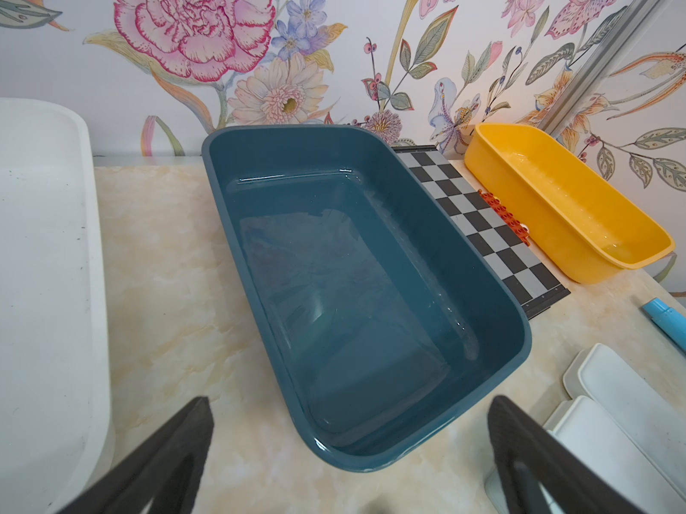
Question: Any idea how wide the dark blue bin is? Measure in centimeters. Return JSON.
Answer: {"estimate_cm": 34.9}

